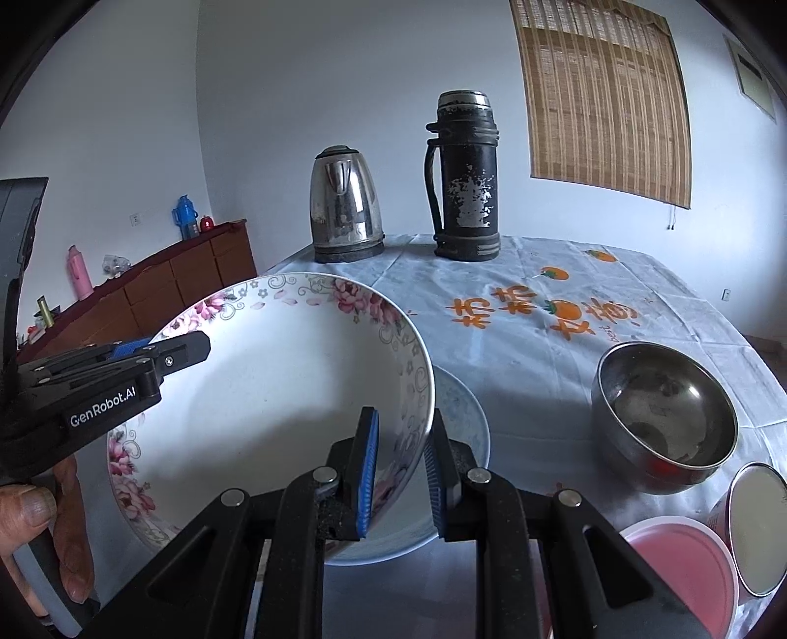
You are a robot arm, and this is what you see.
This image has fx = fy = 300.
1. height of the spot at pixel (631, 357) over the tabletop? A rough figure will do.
5 centimetres
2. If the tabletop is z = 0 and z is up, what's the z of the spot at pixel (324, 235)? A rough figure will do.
5 centimetres
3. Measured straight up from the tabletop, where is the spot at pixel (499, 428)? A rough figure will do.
0 centimetres
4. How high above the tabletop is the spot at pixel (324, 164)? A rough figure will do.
20 centimetres
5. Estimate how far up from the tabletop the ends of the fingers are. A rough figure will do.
8 centimetres
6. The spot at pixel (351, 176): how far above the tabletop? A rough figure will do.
17 centimetres
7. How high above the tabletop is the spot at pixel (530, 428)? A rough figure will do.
0 centimetres
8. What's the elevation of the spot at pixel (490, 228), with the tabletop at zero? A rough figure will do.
6 centimetres
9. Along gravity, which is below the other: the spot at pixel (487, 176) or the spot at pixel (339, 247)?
The spot at pixel (339, 247)
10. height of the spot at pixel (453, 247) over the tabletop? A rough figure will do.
2 centimetres
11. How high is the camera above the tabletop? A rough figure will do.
18 centimetres
